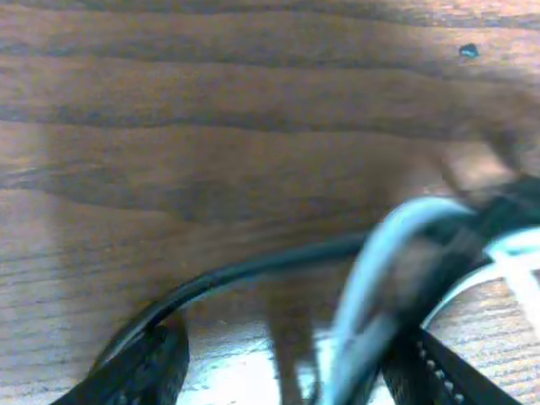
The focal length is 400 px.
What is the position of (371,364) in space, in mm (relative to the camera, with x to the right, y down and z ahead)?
(27, 42, 102)

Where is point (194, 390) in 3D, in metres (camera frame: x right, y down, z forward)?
(-0.019, 0.047, 0.100)

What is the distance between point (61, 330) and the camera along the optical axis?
0.312 feet

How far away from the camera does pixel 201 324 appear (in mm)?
98

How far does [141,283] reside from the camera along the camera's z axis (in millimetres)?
95

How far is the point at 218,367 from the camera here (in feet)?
0.328

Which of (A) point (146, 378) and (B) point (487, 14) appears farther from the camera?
(B) point (487, 14)

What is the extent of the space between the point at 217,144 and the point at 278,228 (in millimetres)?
24

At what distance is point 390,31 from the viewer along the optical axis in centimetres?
9.3

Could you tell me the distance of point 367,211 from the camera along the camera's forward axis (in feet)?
0.323

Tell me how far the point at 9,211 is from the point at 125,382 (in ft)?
0.163

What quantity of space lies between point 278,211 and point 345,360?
0.043 metres

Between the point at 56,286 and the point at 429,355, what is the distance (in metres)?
0.083

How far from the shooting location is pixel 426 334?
3.42 inches

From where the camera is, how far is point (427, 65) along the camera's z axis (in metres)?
0.095

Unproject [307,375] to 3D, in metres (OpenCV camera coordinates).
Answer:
(0.010, 0.045, 0.103)

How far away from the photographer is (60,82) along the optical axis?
3.46 inches

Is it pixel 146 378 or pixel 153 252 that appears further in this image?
pixel 153 252

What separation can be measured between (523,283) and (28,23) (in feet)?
0.444

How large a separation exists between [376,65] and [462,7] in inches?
1.00

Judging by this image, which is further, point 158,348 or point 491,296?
point 491,296
